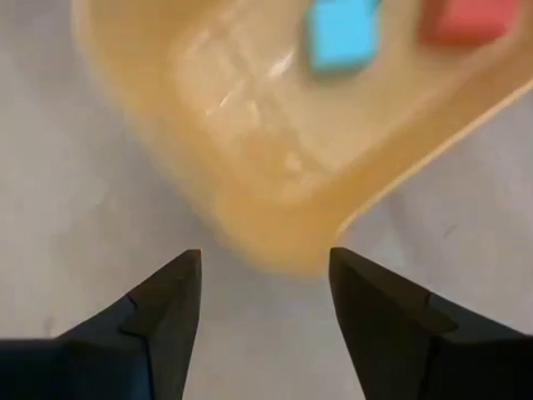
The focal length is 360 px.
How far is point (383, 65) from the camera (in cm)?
19.6
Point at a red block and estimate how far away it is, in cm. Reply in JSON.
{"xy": [464, 22], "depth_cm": 16.6}
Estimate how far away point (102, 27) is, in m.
0.133
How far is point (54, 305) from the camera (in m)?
0.221
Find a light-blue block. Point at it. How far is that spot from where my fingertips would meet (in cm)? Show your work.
Where the fingertips would meet: pixel (265, 263), depth ≈ 10.9 cm
Light-blue block: pixel (343, 40), depth ≈ 16.9 cm
Ahead = object depth − fingertip depth = 16.9 − 10.9 = 6.0 cm
Right of the fingertips ≈ 4.3 cm
Down from the fingertips ≈ -9.5 cm
Straight-line distance = √(ahead² + right² + down²) = √(6.0² + 4.3² + (-9.5)²) = 12.0 cm
